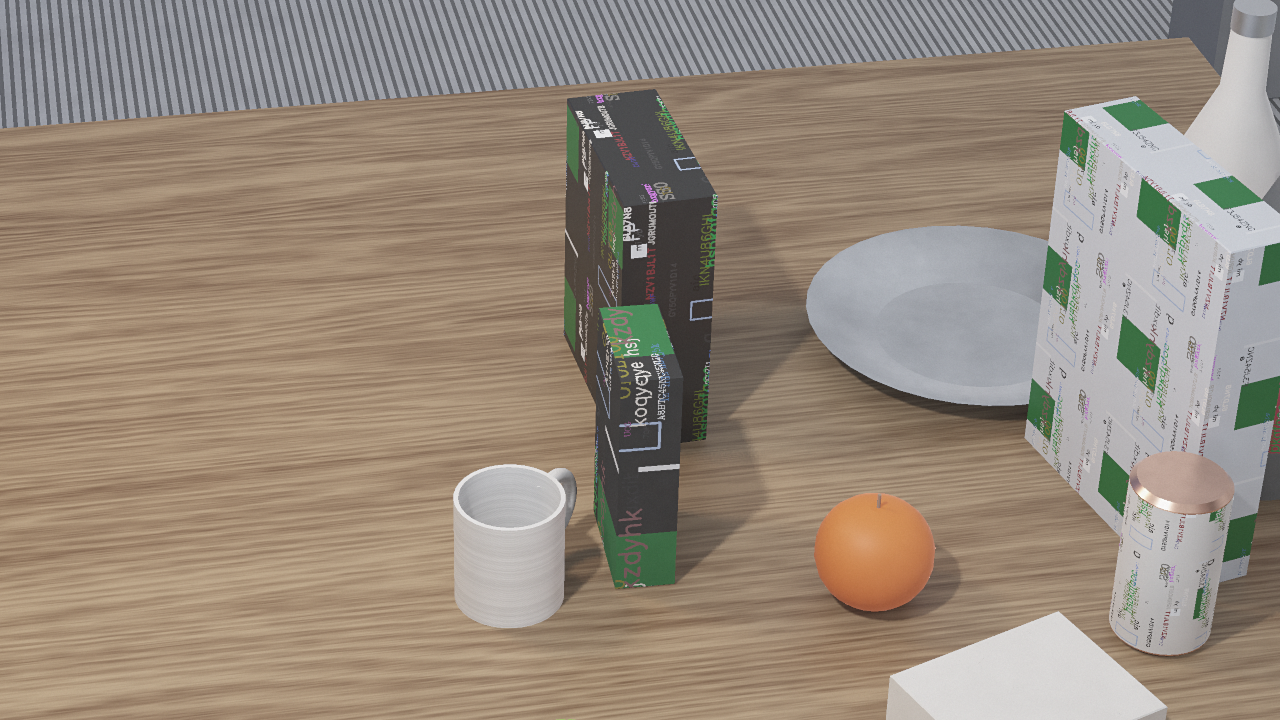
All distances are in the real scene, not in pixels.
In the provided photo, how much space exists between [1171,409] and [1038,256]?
1.274 feet

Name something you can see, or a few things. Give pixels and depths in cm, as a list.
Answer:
- mug (511, 543): 184.8 cm
- box (639, 234): 195.9 cm

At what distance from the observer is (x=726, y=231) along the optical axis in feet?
7.59

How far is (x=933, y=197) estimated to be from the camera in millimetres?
2367

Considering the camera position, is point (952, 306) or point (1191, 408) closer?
point (1191, 408)

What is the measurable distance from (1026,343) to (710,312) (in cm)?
29.6

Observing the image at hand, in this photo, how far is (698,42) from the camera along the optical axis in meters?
3.97

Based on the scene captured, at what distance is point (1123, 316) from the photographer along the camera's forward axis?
6.299ft

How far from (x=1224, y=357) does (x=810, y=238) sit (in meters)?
0.54

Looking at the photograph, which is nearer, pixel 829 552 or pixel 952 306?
pixel 829 552

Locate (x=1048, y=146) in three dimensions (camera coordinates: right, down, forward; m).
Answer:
(0.344, -0.180, 2.443)

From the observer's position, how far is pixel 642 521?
1895 millimetres

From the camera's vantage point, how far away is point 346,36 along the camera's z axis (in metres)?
3.96

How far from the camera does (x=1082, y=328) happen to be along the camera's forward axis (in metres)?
1.97

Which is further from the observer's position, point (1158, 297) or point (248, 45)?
point (248, 45)

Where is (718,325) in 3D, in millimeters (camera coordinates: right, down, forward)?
(59, -26, 2197)

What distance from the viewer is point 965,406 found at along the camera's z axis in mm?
2114

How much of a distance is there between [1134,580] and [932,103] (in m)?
0.74
